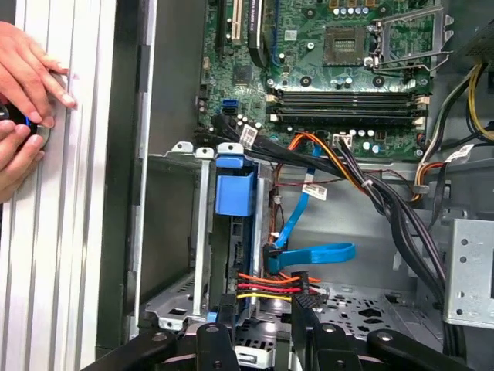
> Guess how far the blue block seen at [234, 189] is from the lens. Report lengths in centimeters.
I'd say 20.6 cm.
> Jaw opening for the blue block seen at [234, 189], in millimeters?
It's about 24 mm across.
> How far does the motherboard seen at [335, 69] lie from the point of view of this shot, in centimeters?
I'd say 33.0 cm.
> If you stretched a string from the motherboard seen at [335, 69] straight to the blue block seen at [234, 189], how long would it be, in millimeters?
My estimate is 208 mm.
